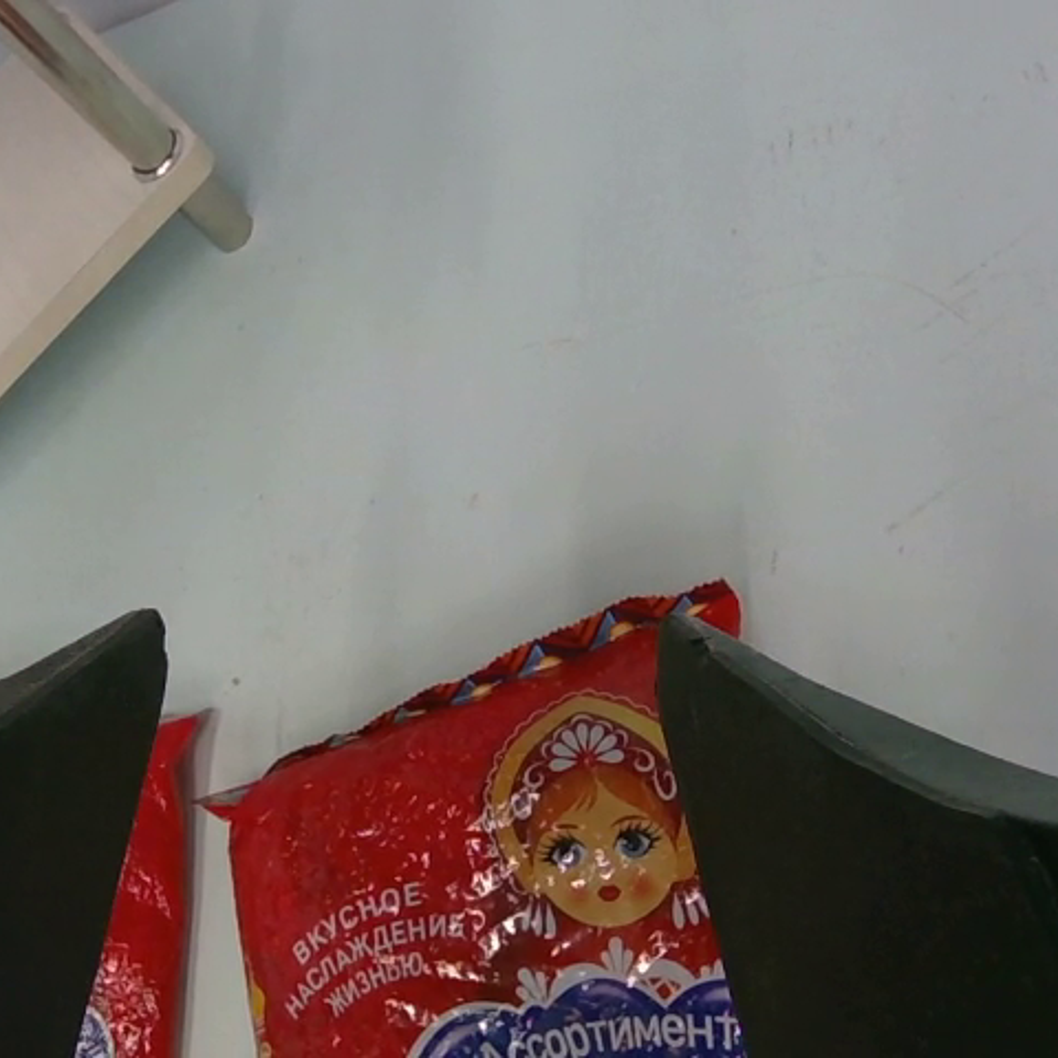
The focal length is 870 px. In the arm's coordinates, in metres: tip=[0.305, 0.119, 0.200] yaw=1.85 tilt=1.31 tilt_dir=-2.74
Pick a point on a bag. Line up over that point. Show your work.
Bag: at (463, 876)
Going straight down, the gripper lands at: (608, 745)
Error right in the image: about -0.049 m
Error up in the image: about -0.037 m
Image right, in the arm's axes = (cos(yaw), sin(yaw)) = (cos(1.85), sin(1.85)) = (-0.276, 0.961)
Image up, in the arm's axes = (-sin(yaw), cos(yaw)) = (-0.961, -0.276)
Move = error right * image right + error up * image up = -0.049 * (-0.276, 0.961) + (-0.037) * (-0.961, -0.276) = (0.049, -0.037) m
Goal = tip + move = (0.305, 0.119) + (0.049, -0.037) = (0.354, 0.082) m
Distance to move = sqrt(0.049^2 + (-0.037)^2) = 0.061 m
Lined up to begin with (within 0.02 m)? 0.061 >= 0.02, so no
